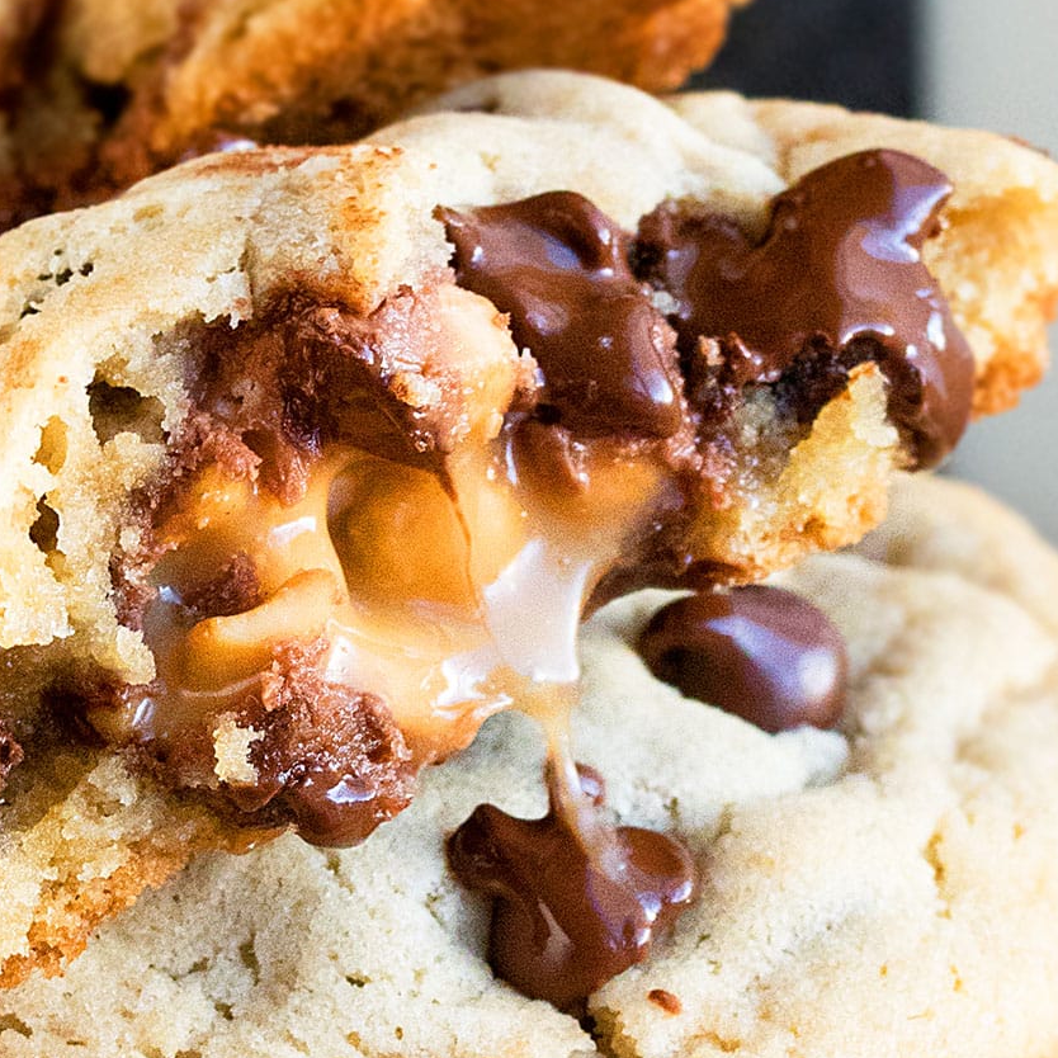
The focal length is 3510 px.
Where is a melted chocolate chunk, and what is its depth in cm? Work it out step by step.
Position in the image: (827, 292)
Endpoints: (650, 215), (971, 358)
Apparent size = sqrt((971 - 650)^2 + (358 - 215)^2) = 351 px
Physical size: about 1.6 cm
Depth = focal length * physical size / apparent size = 3510 * 1.6 / 351 = 16.0 cm
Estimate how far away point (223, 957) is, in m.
0.164
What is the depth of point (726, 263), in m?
0.161
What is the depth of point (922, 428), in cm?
16.0
